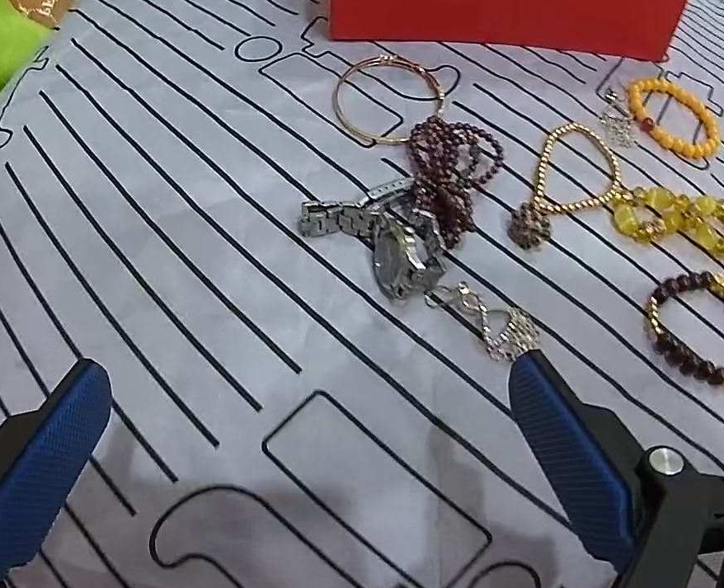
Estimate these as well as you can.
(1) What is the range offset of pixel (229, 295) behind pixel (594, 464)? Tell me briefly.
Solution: Looks like 101 mm.
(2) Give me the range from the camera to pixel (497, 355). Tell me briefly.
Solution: Estimated at 177 mm.
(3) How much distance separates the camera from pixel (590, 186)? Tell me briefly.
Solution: 217 mm or so.
